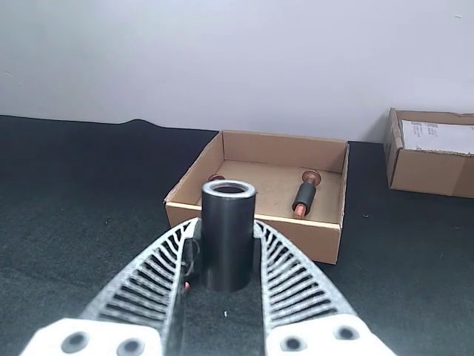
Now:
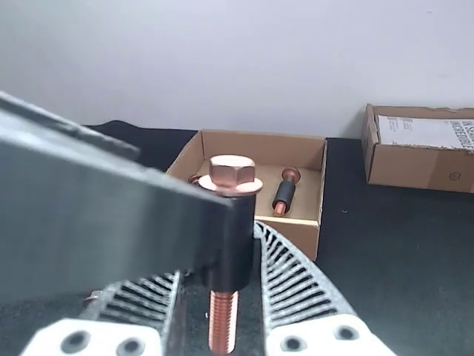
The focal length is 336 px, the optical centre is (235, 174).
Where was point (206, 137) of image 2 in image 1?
[226, 138]
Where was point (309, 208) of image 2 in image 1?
[329, 211]
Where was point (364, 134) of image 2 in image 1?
[386, 138]
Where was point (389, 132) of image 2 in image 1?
[414, 137]
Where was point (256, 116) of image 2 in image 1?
[277, 118]
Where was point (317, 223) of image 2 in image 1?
[338, 226]
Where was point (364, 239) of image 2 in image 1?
[386, 244]
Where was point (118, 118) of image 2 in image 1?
[139, 117]
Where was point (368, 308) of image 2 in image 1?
[389, 315]
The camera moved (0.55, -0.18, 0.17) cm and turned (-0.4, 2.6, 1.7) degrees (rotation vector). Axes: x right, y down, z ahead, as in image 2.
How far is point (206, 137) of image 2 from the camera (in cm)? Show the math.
Match in image 1: (226, 138)
Lens distortion: small
Without the rotation = (226, 138) rotated by (0.4, -2.6, -1.7) degrees = (210, 136)
Disparity in x = 210 - 206 = 4 px, too small to triangulate
Depth ~ 42.7 cm
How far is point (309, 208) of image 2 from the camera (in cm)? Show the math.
Match in image 1: (329, 211)
Lens distortion: small
Without the rotation = (329, 211) rotated by (0.4, -2.6, -1.7) degrees = (314, 206)
Disparity in x = 314 - 309 = 5 px, too small to triangulate
Depth ~ 34.7 cm
